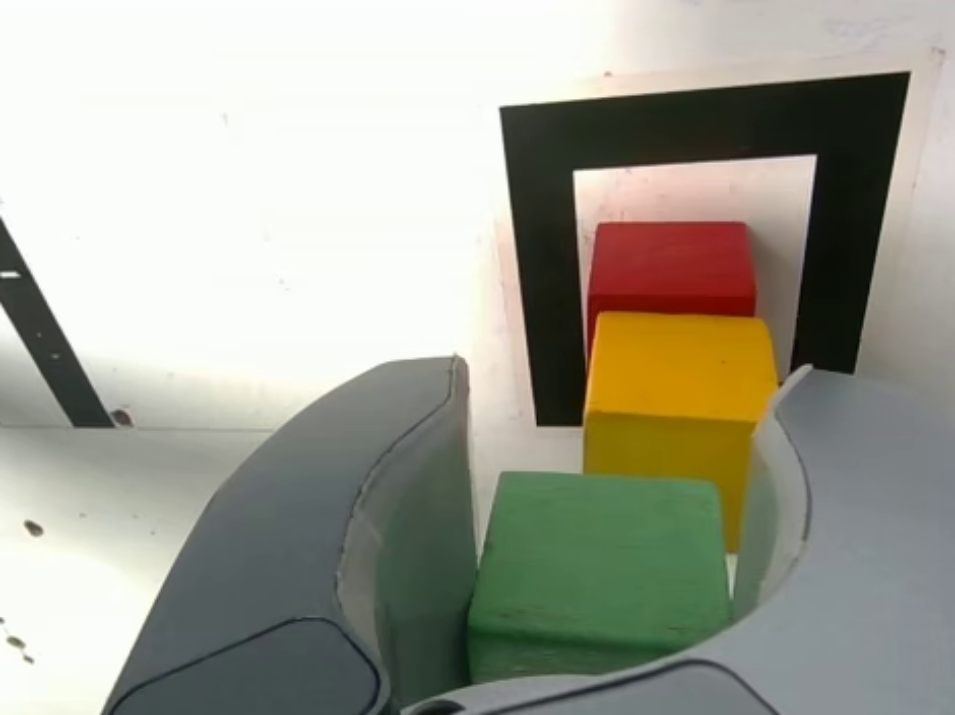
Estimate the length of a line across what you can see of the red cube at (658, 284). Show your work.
Actual size ≈ 3.9 cm
Edge pixels: (590, 284), (754, 284)
Size in the image = 754 - 590 = 164 px
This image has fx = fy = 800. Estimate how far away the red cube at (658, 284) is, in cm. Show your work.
Distance = focal length * actual size / size in the image = 800 * 3.9 / 164 = 19.0 cm
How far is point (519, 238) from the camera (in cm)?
22.9
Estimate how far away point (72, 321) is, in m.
0.283
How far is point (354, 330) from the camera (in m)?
0.262
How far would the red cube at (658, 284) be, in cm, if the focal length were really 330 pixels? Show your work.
Distance = focal length * actual size / size in the image = 330 * 3.9 / 164 = 7.8 cm
